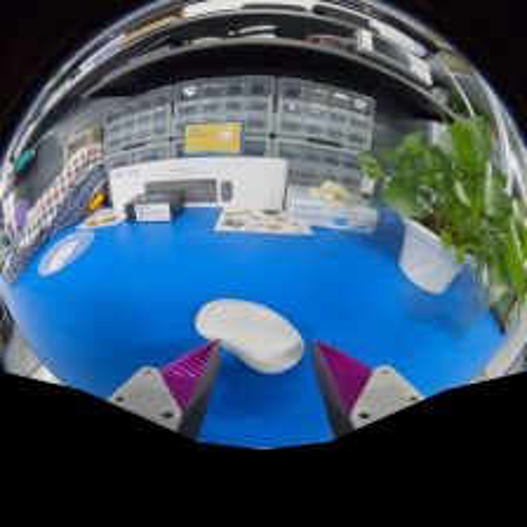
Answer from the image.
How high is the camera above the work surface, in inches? Roughly 7.6 in.
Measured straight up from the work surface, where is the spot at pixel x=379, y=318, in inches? Roughly 0.0 in.
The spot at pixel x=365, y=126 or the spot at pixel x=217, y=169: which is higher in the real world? The spot at pixel x=365, y=126.
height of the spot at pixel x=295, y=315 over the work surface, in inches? Roughly 0.0 in.
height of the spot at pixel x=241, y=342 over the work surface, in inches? Roughly 0.9 in.
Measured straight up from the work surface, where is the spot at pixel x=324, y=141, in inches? Roughly 8.0 in.
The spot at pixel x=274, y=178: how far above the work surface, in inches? Roughly 3.6 in.
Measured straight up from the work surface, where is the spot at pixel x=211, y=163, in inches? Roughly 4.9 in.
